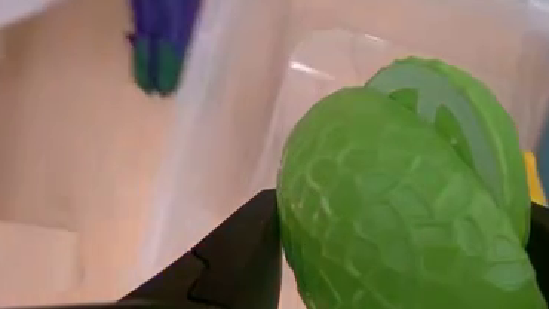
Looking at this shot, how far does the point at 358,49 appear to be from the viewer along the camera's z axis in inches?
8.95

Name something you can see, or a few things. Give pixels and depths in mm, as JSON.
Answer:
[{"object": "light green toy", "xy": [414, 241], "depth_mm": 77}]

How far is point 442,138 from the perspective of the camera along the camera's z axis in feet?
0.280

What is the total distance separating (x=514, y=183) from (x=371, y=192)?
1.03 inches

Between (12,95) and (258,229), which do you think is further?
(12,95)

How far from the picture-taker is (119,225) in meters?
0.256

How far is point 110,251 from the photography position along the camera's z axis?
0.847 feet

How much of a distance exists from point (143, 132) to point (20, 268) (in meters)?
0.094

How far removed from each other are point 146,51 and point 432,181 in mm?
169

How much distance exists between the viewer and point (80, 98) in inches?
9.94

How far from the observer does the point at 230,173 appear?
0.800ft

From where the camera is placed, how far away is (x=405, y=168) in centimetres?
8.1

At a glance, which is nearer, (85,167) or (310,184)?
(310,184)

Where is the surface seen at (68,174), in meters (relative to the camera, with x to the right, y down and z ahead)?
(-0.100, 0.009, 0.258)

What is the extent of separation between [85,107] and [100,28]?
3.9cm

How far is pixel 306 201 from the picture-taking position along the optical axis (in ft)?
0.300

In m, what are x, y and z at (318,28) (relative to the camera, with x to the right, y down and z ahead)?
(0.022, -0.060, 0.229)

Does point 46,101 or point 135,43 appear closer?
point 135,43
